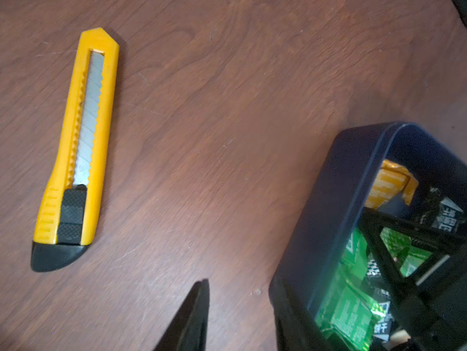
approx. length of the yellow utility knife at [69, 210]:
6 in
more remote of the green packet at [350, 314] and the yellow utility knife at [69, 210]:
The green packet
